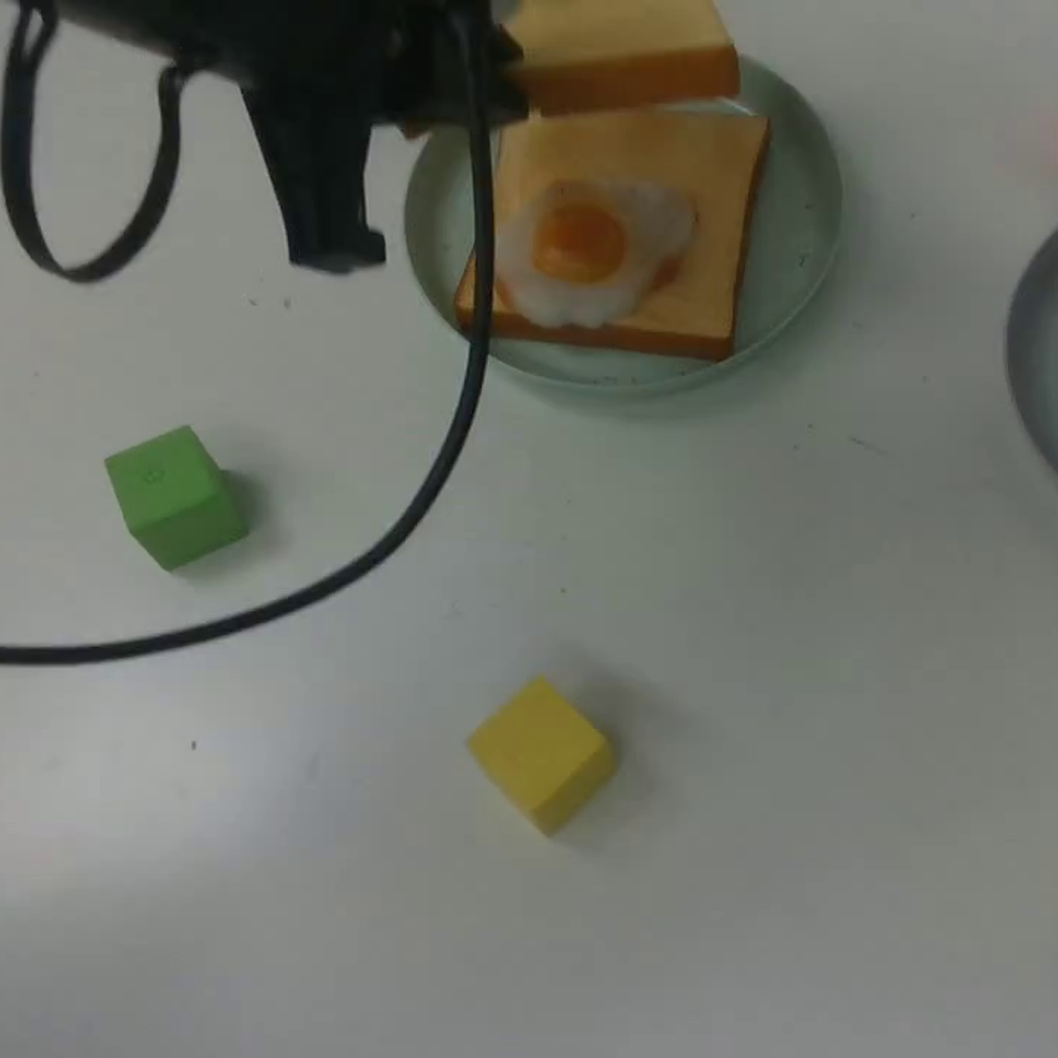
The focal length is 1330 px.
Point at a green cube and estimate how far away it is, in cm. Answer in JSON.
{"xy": [169, 482], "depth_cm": 49.6}
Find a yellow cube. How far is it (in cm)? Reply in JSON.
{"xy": [541, 751], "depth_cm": 44.5}
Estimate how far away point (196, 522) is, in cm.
50.1
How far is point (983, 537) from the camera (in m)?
0.507
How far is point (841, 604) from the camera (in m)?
0.499
